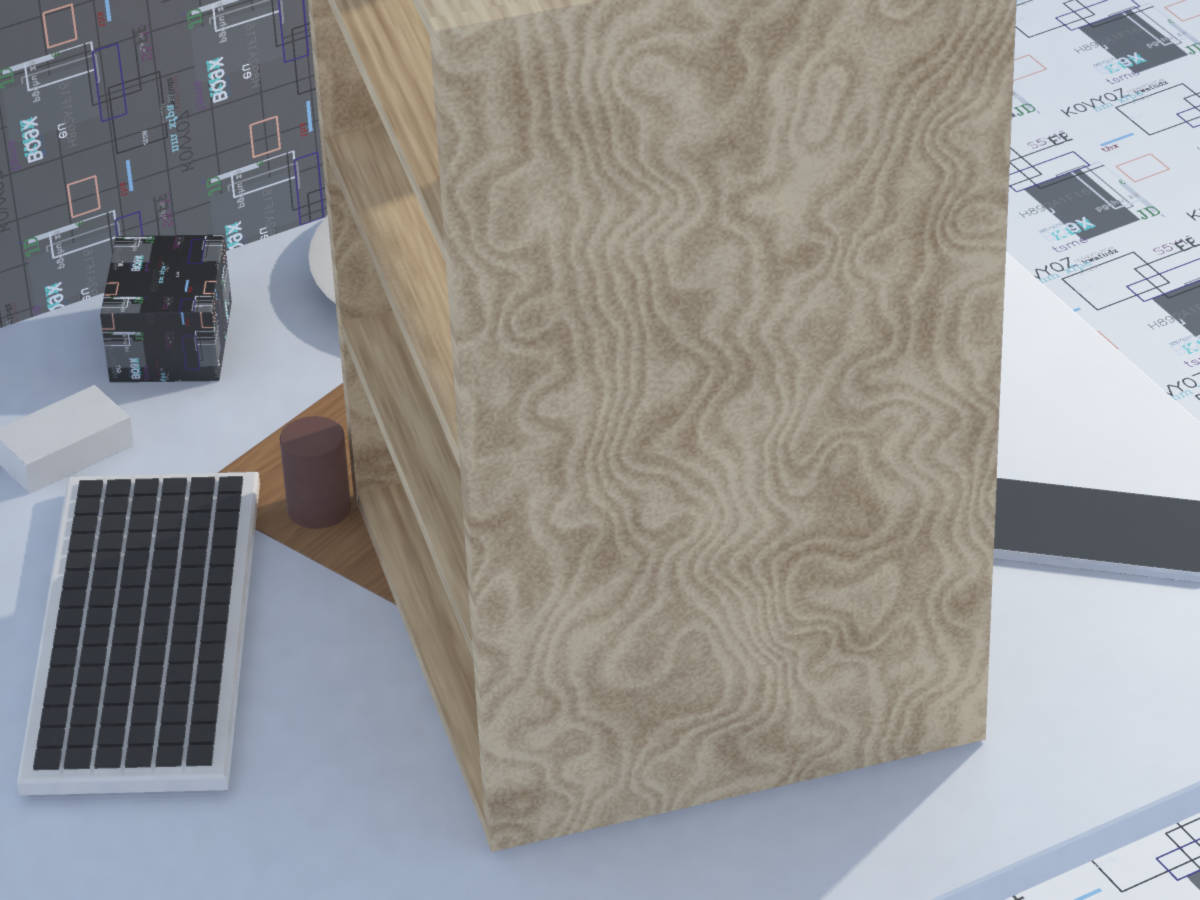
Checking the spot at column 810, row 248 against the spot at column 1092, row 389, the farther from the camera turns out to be the spot at column 1092, row 389.
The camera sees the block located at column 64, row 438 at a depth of 2.64 metres.
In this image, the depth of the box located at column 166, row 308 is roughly 2.69 metres.
